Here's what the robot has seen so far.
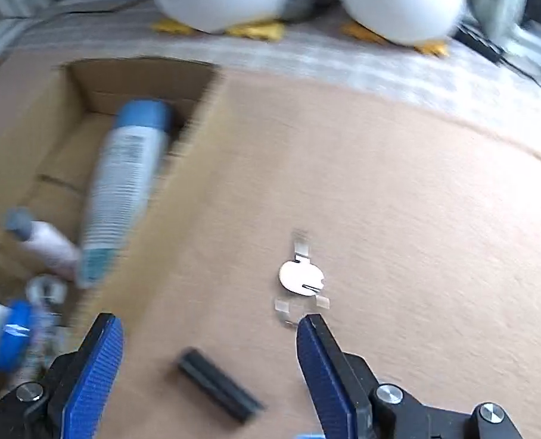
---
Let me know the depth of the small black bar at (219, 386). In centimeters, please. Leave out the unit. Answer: 17.6
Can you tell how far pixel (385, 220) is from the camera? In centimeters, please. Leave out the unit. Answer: 23.1
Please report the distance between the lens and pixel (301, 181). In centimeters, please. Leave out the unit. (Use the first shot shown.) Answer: 25.1
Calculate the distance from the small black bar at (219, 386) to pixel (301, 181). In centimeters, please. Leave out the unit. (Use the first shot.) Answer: 14.2
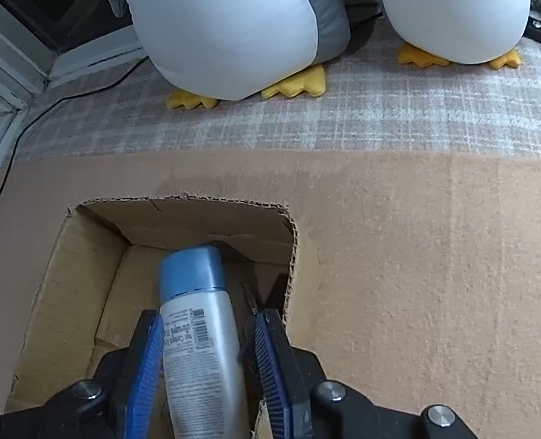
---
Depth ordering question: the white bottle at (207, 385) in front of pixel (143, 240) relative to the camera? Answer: Yes.
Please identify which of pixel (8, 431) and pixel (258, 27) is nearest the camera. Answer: pixel (8, 431)
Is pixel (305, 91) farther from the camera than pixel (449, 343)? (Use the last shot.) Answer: Yes.
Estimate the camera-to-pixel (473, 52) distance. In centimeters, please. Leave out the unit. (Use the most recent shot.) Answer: 22.0
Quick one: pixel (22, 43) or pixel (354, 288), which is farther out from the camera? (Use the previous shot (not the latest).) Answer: pixel (22, 43)
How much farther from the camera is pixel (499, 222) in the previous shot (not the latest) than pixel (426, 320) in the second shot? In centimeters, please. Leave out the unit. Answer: 3.7
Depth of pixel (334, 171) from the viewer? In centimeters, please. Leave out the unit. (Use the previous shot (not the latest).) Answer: 25.3
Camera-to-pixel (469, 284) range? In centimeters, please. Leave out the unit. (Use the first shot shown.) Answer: 20.4
